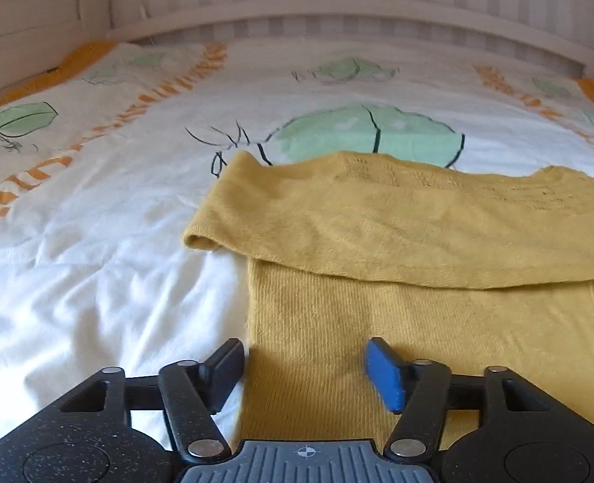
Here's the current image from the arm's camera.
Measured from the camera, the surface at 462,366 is five inches away.
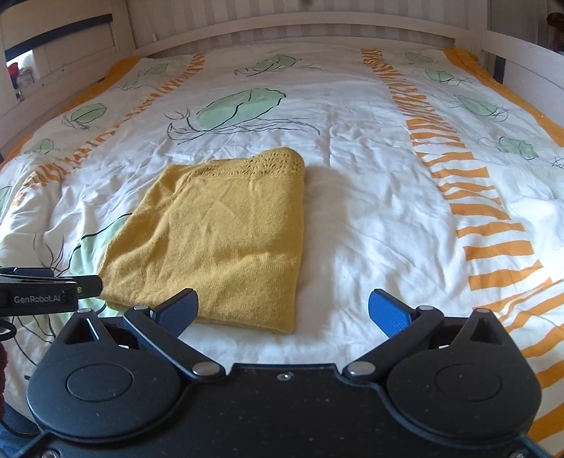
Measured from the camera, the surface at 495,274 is seven inches away.
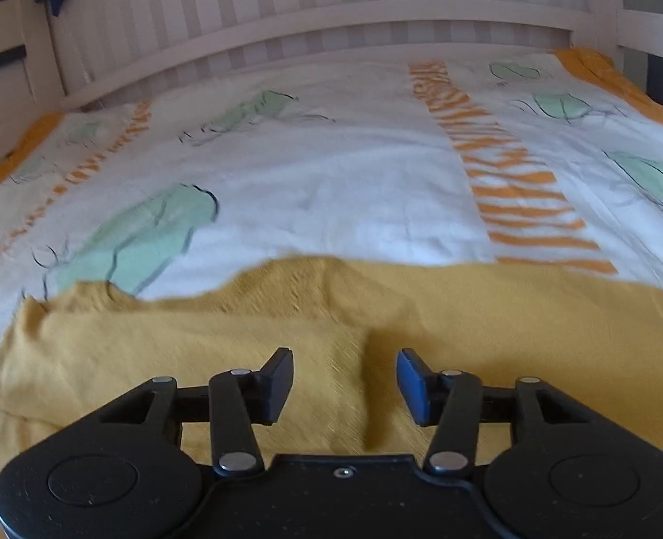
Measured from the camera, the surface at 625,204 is ten inches away.
